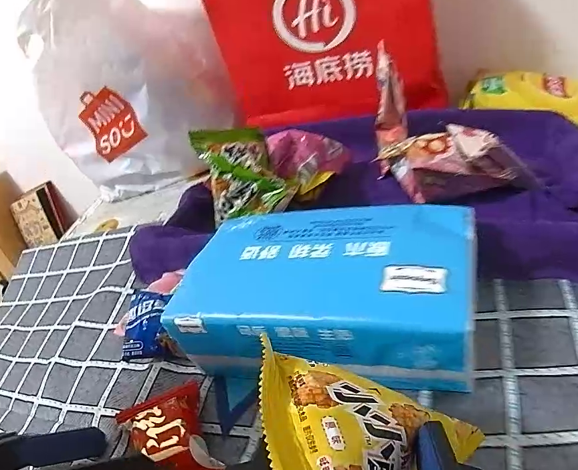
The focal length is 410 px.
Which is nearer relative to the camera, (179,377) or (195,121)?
(179,377)

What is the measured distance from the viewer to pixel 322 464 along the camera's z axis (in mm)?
90

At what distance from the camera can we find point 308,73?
42.2 cm

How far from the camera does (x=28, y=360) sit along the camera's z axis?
321mm

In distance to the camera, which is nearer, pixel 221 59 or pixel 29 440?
pixel 29 440

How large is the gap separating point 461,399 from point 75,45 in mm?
502

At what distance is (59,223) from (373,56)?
2.487ft

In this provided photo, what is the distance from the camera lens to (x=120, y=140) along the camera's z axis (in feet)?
1.59

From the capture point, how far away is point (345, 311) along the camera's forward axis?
0.17 m

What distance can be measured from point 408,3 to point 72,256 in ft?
1.43

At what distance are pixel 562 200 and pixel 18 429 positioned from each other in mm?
452

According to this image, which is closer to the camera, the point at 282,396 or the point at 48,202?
the point at 282,396

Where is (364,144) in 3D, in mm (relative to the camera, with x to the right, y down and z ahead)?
(73, -93, 408)

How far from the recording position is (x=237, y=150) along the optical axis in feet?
0.90

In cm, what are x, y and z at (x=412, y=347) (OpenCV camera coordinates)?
(5.0, 4.5, 15.8)

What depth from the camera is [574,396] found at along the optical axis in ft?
0.49

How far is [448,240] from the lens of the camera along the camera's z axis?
0.592 ft
